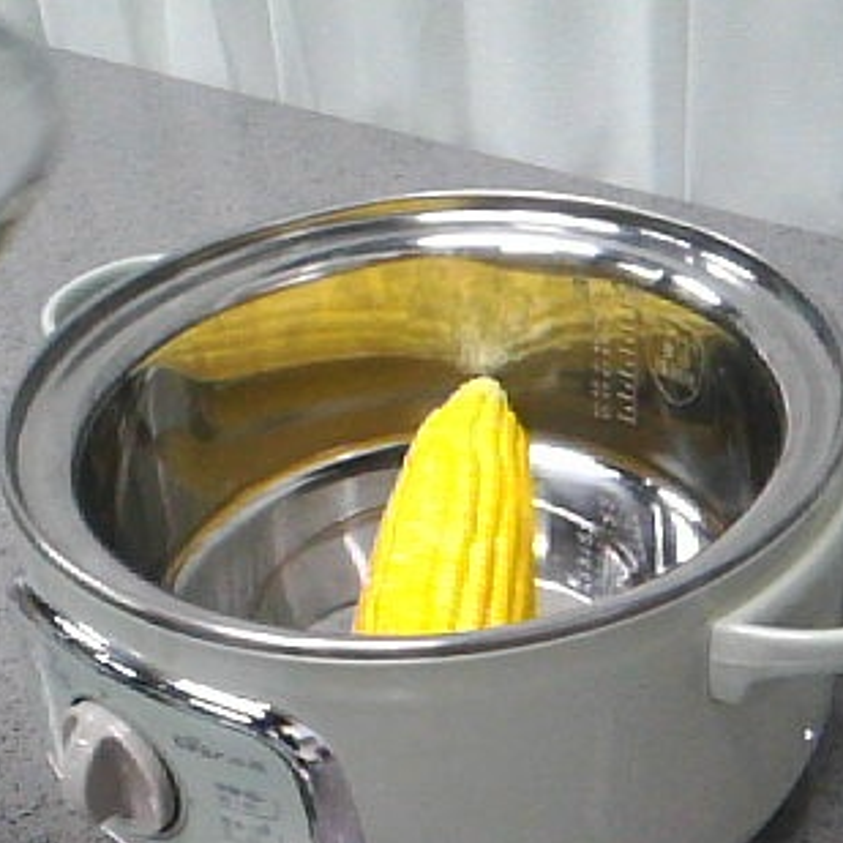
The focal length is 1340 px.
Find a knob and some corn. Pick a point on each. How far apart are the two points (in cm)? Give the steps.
Knob: pixel (115, 781), depth ~ 34.0 cm
Corn: pixel (454, 568), depth ~ 37.9 cm
Offset in the image plane ~ 10.2 cm
Depth offset = 37.9 - 34.0 = 3.9 cm
Straight-line distance = sqrt(offset in the image plane**2 + depth offset**2) = sqrt(10.2**2 + 3.9**2) = 10.9 cm
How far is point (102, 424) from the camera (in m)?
0.401
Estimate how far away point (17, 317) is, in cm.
71.8
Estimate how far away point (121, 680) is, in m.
0.324
